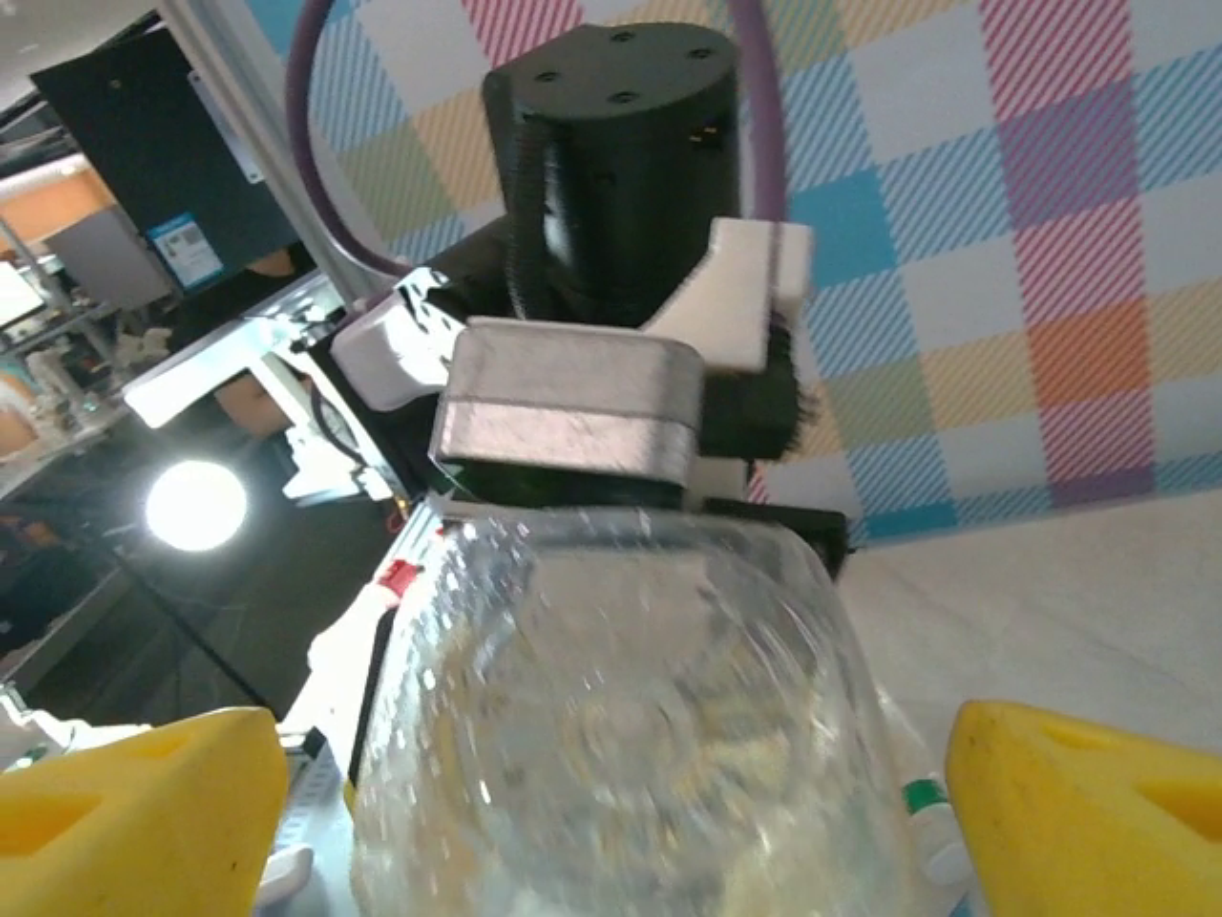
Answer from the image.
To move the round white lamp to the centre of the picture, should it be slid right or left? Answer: Right.
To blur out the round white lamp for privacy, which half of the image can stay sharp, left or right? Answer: Right.
